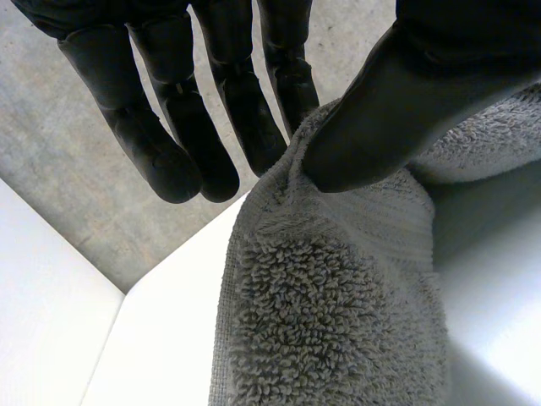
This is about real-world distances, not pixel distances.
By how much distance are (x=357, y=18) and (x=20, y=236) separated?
780mm

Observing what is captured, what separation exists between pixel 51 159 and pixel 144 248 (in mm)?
245

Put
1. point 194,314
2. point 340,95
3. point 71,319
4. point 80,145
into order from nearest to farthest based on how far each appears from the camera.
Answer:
point 194,314 < point 71,319 < point 80,145 < point 340,95

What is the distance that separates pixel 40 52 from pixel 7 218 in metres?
0.30

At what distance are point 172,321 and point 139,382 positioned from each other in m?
0.09

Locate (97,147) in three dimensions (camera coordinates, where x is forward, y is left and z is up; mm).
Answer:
(646, 340, 114)

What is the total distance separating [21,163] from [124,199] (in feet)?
0.63

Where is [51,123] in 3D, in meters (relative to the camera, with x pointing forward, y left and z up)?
(0.619, 0.414, 0.156)

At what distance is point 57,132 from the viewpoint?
0.62m

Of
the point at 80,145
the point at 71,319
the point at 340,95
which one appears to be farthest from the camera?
the point at 340,95

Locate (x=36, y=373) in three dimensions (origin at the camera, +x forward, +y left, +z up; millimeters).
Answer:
(408, 291, -208)

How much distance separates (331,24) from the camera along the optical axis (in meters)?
0.70

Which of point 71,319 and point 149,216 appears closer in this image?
point 71,319

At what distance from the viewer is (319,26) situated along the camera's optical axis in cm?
69.9

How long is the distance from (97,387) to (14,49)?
1.915 ft

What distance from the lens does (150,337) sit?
1.444ft

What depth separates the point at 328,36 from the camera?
0.71 meters

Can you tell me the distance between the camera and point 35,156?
0.62 m

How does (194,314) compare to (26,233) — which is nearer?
(194,314)

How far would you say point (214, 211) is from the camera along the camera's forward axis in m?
0.73

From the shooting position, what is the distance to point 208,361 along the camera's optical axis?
0.31m

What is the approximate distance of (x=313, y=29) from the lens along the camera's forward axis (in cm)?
69.6
